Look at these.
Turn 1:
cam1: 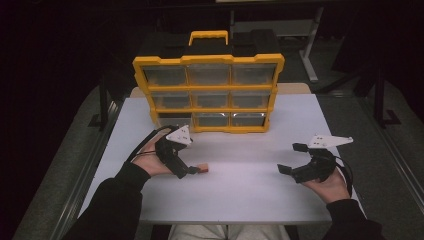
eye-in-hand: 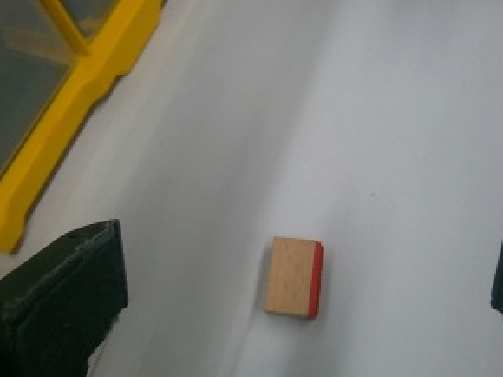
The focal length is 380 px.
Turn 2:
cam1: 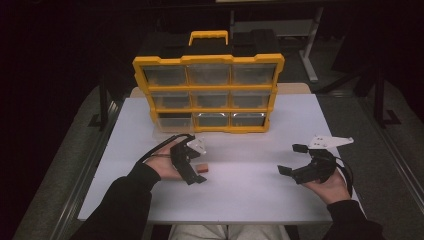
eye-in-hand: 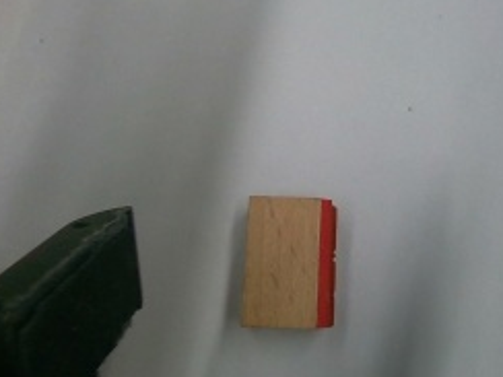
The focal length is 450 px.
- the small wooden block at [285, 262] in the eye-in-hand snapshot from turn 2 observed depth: 5 inches
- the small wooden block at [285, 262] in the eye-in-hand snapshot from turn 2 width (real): 1 inch
